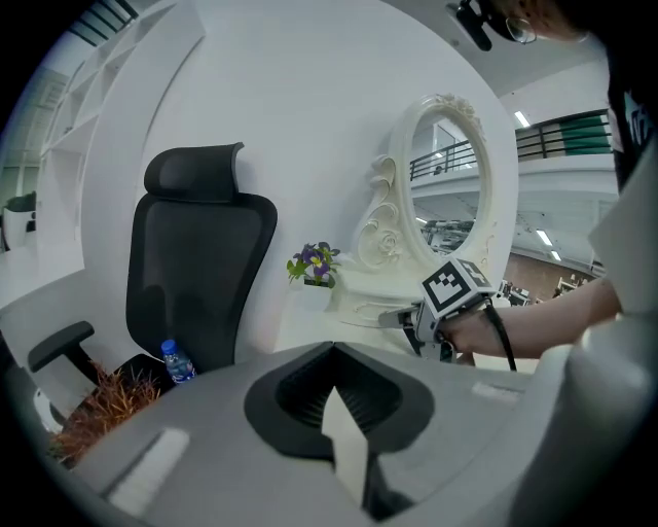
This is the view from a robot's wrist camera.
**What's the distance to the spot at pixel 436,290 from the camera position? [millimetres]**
181

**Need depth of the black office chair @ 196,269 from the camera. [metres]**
0.307

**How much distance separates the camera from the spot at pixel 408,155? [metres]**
0.353

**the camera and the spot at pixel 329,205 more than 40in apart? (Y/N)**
N.

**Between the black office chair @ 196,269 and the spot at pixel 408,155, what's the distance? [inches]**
24.6

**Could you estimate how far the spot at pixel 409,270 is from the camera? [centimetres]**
45.0

